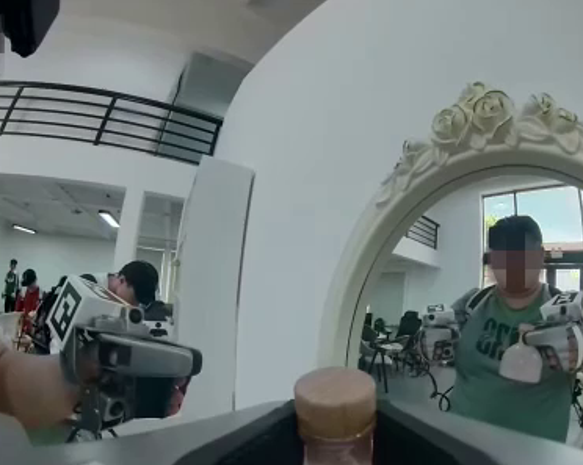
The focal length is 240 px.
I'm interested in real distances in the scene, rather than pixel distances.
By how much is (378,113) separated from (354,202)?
0.174 meters

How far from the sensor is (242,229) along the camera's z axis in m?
1.113

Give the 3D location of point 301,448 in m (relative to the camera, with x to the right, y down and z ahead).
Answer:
(0.000, 0.096, 0.080)

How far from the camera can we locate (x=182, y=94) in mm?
3872

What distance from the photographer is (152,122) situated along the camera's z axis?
3321 millimetres

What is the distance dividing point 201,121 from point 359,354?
409.8 cm

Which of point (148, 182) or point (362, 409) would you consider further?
point (148, 182)

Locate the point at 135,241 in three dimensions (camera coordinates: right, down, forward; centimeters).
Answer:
(-189.1, 4.7, 275.7)

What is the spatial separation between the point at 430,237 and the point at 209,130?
3.994 m

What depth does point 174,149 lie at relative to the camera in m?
3.396

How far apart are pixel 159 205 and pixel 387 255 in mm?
3557

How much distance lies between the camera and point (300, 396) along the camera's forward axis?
83 mm

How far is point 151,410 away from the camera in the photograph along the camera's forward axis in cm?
19.0

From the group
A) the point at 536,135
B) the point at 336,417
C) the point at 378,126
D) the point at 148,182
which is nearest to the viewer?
the point at 336,417

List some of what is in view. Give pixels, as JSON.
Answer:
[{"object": "mirror", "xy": [503, 121]}]

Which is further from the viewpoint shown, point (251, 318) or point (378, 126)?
point (251, 318)

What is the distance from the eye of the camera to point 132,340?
7.56 inches

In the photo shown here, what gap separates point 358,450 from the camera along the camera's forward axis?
2.81 inches
